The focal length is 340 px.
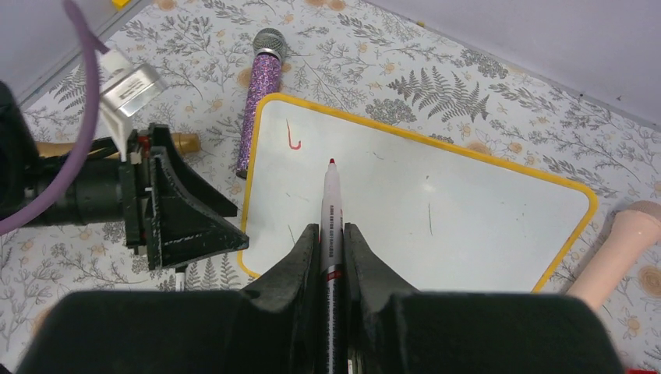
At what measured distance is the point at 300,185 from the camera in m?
0.323

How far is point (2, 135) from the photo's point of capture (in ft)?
0.682

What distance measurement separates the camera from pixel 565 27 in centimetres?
47.1

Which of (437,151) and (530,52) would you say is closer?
(437,151)

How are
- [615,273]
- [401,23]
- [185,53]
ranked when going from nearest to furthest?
[615,273]
[185,53]
[401,23]

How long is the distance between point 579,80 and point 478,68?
158 mm

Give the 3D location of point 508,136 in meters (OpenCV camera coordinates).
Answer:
(0.256, -0.079, 0.491)

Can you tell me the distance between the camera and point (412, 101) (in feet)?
1.674

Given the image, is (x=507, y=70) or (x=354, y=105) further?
(x=507, y=70)

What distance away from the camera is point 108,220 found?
0.276 metres

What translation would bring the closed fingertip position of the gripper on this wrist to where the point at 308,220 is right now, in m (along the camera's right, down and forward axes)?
(-0.024, 0.012, 0.188)

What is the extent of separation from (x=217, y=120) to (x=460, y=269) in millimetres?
380

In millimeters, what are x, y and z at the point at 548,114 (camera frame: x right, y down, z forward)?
(326, -117, 507)

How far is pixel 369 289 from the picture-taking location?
7.9cm

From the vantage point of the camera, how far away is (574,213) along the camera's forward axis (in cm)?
27.8

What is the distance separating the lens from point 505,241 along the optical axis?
0.299 metres

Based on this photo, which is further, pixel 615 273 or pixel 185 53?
pixel 185 53

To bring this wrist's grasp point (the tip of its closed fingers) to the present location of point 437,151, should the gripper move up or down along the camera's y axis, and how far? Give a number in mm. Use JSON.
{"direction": "up", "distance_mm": 52}

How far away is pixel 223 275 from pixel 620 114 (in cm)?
62.1

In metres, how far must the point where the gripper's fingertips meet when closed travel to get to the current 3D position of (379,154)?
0.160

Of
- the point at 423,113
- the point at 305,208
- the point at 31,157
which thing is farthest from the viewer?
the point at 423,113

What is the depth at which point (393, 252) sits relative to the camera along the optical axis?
329mm

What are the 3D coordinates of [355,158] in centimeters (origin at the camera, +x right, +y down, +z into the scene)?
(2.0, -2.9, 30.1)

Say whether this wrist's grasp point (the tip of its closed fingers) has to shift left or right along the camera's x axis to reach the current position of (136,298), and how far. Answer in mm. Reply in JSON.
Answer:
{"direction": "left", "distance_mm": 19}

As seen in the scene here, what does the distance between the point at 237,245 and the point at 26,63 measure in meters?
0.535

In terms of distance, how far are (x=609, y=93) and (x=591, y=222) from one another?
22.4cm

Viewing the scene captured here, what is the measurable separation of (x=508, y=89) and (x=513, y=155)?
118 mm
